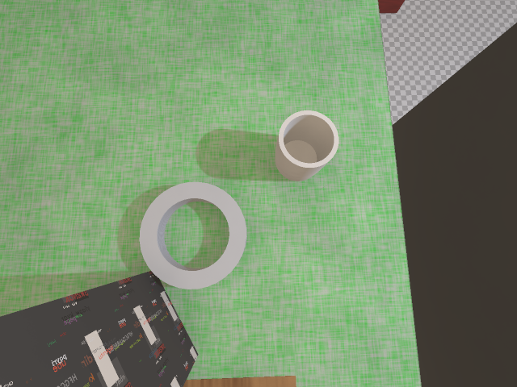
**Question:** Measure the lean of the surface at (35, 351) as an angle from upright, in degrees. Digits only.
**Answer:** 0

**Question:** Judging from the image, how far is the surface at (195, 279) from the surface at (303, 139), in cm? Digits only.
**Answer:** 19.7

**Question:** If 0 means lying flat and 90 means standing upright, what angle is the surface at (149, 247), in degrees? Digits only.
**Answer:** 0

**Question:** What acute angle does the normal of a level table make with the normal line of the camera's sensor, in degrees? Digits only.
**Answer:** 10

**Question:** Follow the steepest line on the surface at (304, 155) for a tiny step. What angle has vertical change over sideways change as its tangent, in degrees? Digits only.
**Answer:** 0

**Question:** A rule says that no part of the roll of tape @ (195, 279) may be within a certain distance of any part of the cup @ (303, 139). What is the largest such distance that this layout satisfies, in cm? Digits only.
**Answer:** 6.2

